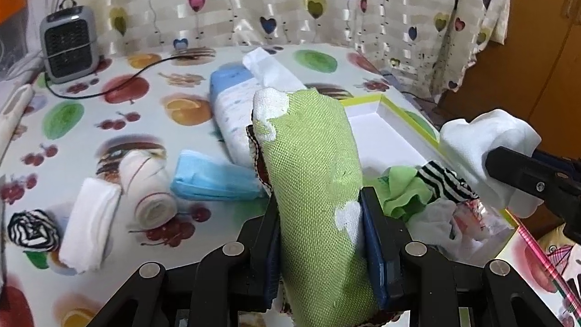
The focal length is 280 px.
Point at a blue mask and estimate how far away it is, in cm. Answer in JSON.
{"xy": [201, 178], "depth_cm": 22.8}
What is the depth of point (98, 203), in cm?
20.0
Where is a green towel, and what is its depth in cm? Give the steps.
Location: (303, 132)
Edges: (280, 222), (360, 206)
Size in the image = sqrt((360 - 280)^2 + (222 - 206)^2) = 82 px
Real size ≈ 2.9 cm
Distance = focal length * real size / size in the image = 280 * 2.9 / 82 = 9.9 cm
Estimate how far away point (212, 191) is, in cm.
23.5
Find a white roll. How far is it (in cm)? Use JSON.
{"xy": [143, 175], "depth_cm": 21.3}
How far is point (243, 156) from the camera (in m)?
0.269
